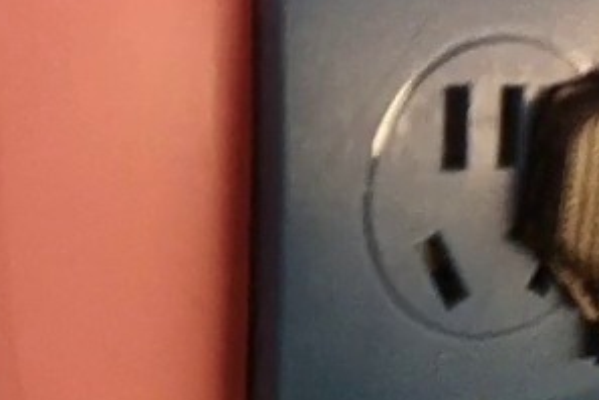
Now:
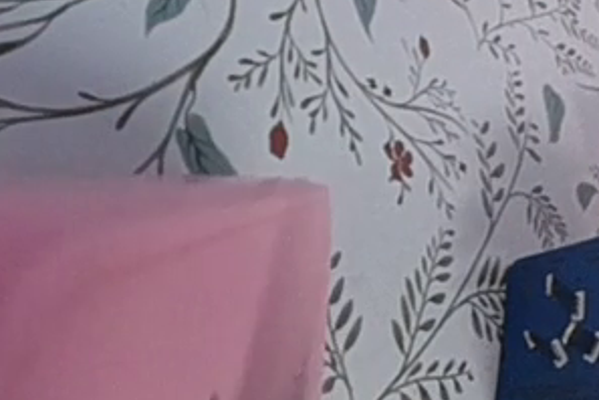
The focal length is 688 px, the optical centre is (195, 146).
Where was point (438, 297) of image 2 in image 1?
out of view
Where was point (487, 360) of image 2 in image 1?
out of view
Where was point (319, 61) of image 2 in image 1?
out of view
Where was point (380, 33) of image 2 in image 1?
out of view
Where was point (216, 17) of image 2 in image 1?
out of view
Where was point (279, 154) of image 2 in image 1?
out of view
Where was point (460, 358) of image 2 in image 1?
out of view
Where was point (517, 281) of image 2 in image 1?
out of view
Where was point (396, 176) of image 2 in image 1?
out of view
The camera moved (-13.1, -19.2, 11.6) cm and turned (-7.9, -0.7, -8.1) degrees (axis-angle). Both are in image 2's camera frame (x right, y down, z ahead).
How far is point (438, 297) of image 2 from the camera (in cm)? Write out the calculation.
In image 1: out of view, so can't triangulate
Estimated depth ≈ 19.7 cm
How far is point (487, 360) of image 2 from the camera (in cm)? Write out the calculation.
In image 1: out of view, so can't triangulate
Estimated depth ≈ 20.1 cm
